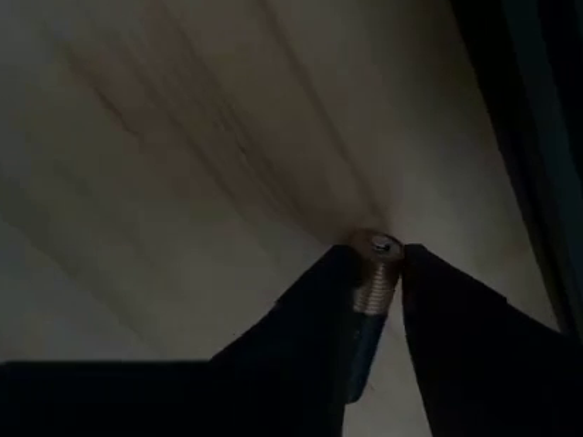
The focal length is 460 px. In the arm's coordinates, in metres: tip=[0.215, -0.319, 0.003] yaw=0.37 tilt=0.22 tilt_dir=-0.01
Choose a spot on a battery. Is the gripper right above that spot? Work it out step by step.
Battery: pixel (368, 267)
Spot straight below the gripper: (365, 248)
Offset right in the picture: about 0.000 m
Offset up in the picture: about -0.004 m
Picture right, in the arm's axes = (cos(yaw), sin(yaw)) = (cos(0.37), sin(0.37)) = (0.932, 0.362)
Picture up, in the arm's axes = (-sin(yaw), cos(yaw)) = (-0.362, 0.932)
Move = offset right * picture right + offset up * picture up = 0.000 * (0.932, 0.362) + (-0.004) * (-0.362, 0.932) = (0.001, -0.004) m
Target = tip + move = (0.215, -0.319) + (0.001, -0.004) = (0.216, -0.323) m
Distance to move = sqrt(0.001^2 + (-0.004)^2) = 0.004 m
Lined up (within 0.02 m)? 0.004 < 0.02, so yes
